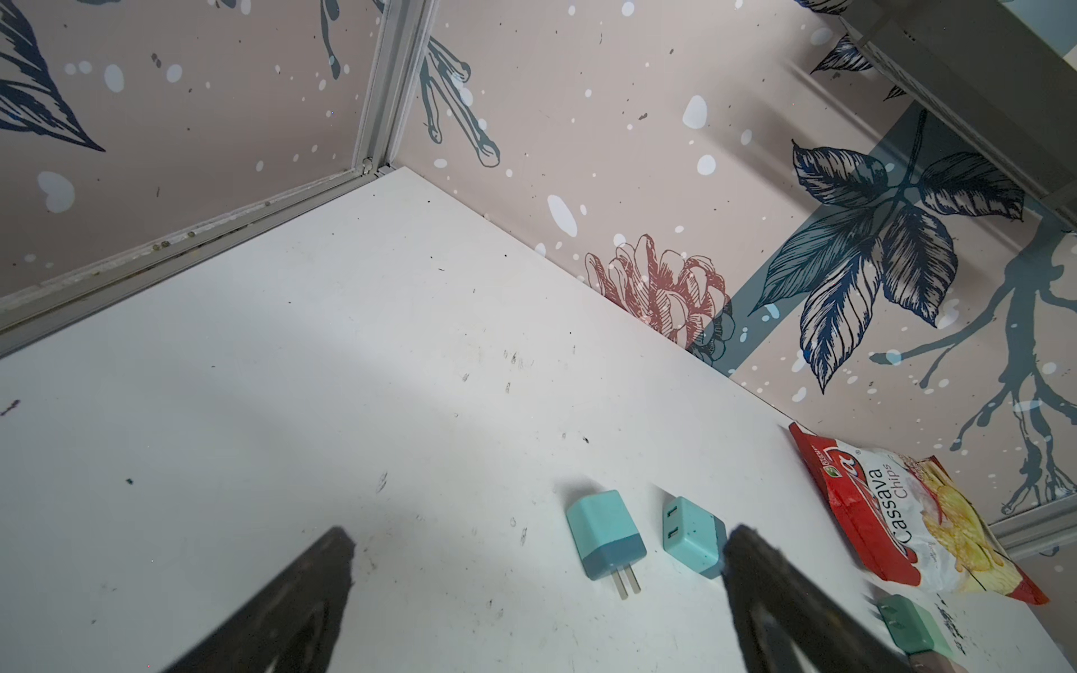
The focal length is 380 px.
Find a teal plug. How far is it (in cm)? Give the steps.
Position in the image: (693, 531)
Opposite edges: (679, 561), (709, 513)
Span in the image = √((709 - 679)² + (561 - 513)²) = 57 px
Physical span ≈ 4.4 cm
Distance from the camera = focal length · physical span / span in the image = 380 · 4.4 / 57 = 29.3 cm
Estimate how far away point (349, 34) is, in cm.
40.3
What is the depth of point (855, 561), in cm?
42.9
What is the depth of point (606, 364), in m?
0.442
